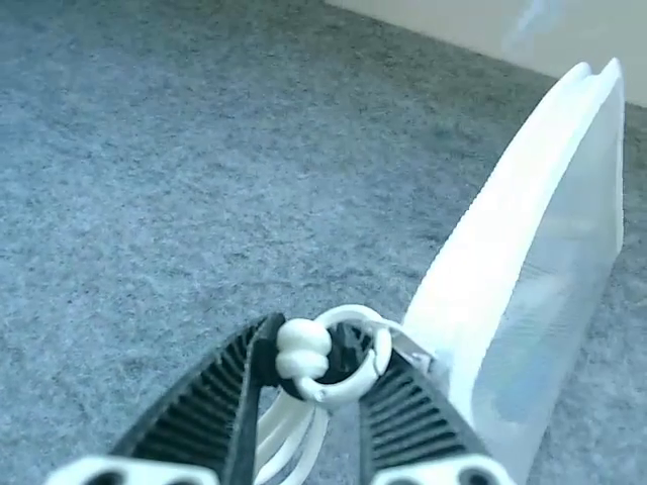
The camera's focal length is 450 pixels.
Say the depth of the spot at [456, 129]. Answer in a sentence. The z-distance from the camera to the spot at [456, 129] is 13.3 in.
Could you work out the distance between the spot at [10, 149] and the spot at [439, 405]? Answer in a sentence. The vector from the spot at [10, 149] to the spot at [439, 405] has a length of 13.2 in.
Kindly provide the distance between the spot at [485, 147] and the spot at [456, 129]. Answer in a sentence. The spot at [485, 147] and the spot at [456, 129] are 1.0 in apart.
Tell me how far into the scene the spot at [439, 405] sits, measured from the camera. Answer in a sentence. Looking through the camera, the spot at [439, 405] is about 3.5 in away.
